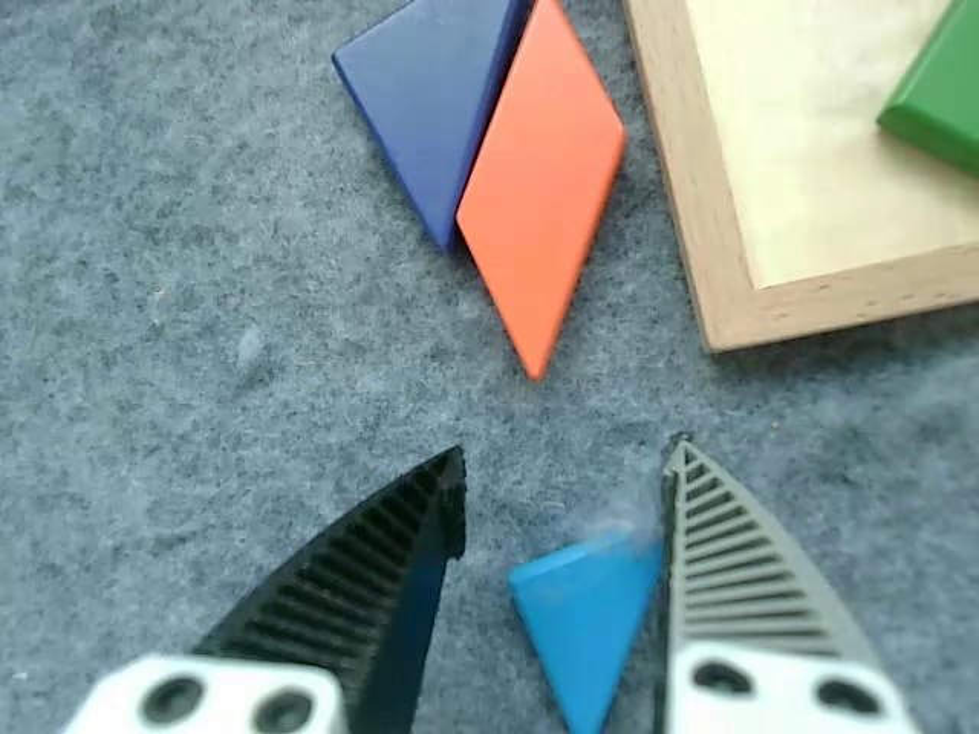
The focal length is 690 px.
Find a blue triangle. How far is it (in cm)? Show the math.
Position in the image: (422, 75)
Opposite edges: (343, 79), (486, 125)
Apparent size = sqrt((486 - 343)^2 + (125 - 79)^2) = 150 px
True size: about 2.9 cm
Depth = focal length * true size / apparent size = 690 * 2.9 / 150 = 13.3 cm
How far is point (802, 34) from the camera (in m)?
0.13
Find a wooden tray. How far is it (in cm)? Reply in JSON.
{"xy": [817, 225], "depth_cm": 12.3}
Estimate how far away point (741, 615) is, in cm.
8.9
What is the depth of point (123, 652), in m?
0.14
